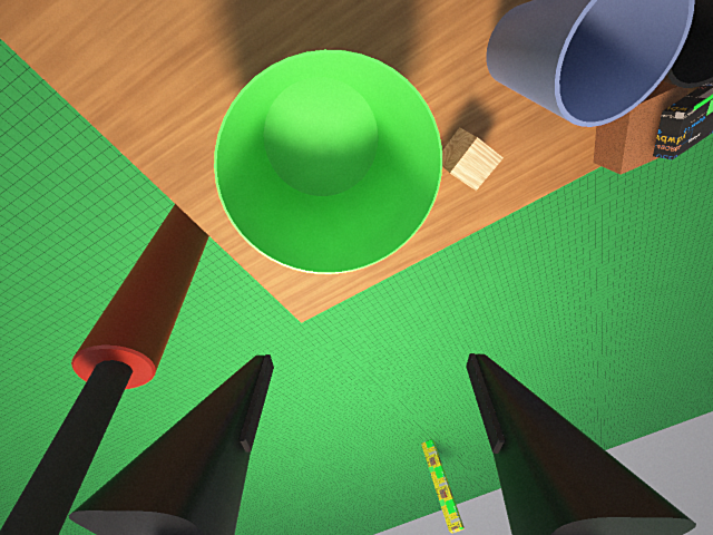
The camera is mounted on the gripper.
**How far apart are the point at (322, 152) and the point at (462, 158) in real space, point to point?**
129 millimetres

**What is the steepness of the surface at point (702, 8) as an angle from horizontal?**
82 degrees

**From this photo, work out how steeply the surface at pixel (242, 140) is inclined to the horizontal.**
77 degrees

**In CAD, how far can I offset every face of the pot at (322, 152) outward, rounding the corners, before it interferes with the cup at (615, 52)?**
73 millimetres

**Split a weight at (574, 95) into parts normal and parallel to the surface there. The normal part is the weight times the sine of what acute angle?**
7 degrees

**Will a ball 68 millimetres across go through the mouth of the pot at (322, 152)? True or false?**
True

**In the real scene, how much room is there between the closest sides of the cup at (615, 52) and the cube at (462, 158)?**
42 millimetres

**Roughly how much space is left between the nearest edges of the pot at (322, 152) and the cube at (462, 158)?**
53 millimetres

